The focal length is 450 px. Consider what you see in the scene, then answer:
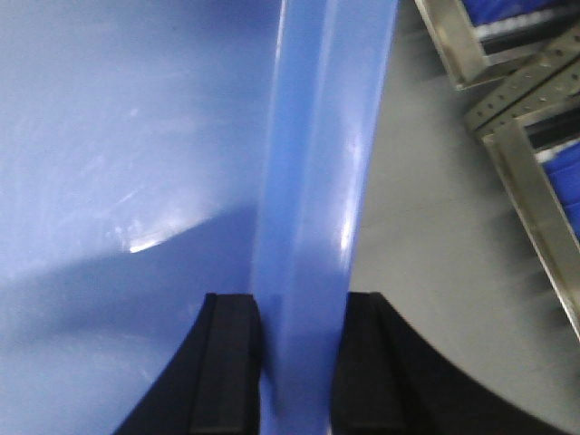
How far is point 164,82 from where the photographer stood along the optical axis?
14.6 cm

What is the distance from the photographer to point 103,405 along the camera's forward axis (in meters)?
0.159

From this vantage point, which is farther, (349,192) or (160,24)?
(160,24)

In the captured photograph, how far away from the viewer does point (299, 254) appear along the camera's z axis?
0.103 meters

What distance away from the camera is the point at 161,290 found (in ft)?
0.513

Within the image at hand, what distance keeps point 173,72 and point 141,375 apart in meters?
0.107

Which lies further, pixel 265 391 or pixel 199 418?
pixel 265 391

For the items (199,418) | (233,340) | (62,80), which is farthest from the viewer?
(62,80)

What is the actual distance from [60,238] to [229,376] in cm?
9.7

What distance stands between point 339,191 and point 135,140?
7.9 centimetres

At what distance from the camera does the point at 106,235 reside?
0.149 meters

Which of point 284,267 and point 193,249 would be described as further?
point 193,249

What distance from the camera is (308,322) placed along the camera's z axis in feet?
0.315

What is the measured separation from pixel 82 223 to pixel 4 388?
5.9cm

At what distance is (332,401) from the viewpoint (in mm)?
80

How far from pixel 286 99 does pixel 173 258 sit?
0.068m

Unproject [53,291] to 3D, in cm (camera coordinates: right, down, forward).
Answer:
(-7.9, 3.0, 15.1)

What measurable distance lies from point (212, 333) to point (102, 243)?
7.4cm

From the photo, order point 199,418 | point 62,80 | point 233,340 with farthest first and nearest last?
point 62,80, point 233,340, point 199,418

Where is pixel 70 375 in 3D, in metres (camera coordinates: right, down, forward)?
(-0.076, 0.060, 0.156)

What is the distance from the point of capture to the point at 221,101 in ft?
0.506

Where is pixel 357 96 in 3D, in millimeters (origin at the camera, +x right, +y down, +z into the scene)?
(15, -23, 97)

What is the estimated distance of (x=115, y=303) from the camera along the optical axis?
0.503 ft
